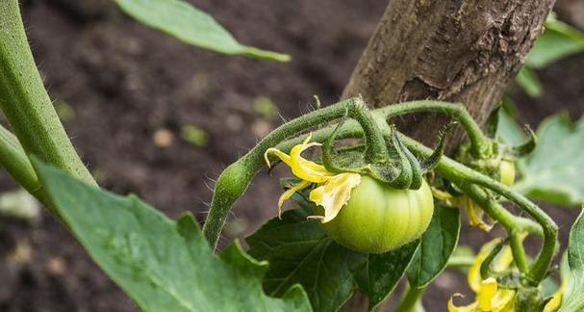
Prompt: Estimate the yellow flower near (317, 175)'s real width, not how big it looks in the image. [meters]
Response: approximately 0.017 metres

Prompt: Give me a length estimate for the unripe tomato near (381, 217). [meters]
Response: approximately 0.030 metres

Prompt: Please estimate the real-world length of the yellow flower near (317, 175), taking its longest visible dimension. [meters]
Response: approximately 0.025 metres

